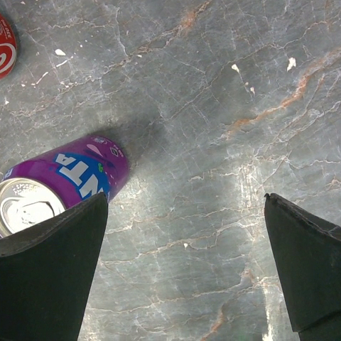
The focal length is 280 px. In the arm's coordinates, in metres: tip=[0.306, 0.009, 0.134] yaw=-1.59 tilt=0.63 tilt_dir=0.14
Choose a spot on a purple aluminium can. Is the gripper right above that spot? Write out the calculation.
Purple aluminium can: at (61, 178)
Going straight down, the gripper lands at: (200, 154)
Offset right in the picture ≈ -0.082 m
Offset up in the picture ≈ 0.004 m
Picture right, in the arm's axes = (cos(yaw), sin(yaw)) = (cos(-1.59), sin(-1.59)) = (-0.019, -1.000)
Picture up, in the arm's axes = (-sin(yaw), cos(yaw)) = (1.000, -0.019)
Move = offset right · picture right + offset up · picture up = -0.082 · (-0.019, -1.000) + 0.004 · (1.000, -0.019) = (0.006, 0.082) m
Target = tip + move = (0.306, 0.009) + (0.006, 0.082) = (0.312, 0.091) m
Length of the move = √(0.006² + 0.082²) = 0.082 m
Lined up (within 0.02 m)? 0.082 ≥ 0.02, so no
